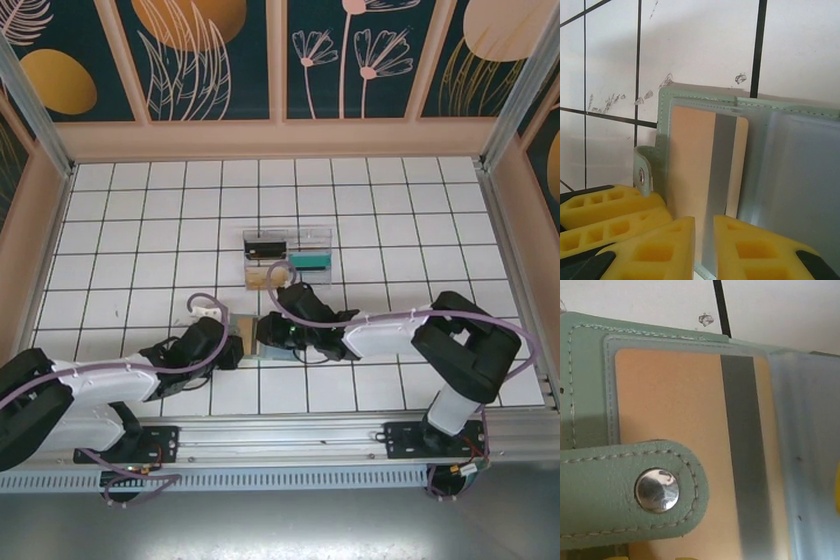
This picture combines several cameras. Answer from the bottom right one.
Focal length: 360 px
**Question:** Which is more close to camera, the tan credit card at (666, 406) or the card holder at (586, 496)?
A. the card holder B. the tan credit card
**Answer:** A

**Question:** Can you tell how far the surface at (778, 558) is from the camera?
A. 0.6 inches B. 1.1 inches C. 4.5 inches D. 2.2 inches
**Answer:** C

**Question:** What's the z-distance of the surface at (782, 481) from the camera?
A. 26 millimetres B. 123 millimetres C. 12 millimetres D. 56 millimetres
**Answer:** B

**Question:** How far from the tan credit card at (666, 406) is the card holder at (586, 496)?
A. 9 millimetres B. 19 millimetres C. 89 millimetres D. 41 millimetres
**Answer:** D

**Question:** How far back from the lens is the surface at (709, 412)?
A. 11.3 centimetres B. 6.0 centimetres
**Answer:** A

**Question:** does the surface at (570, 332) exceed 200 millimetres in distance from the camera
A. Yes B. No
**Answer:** B

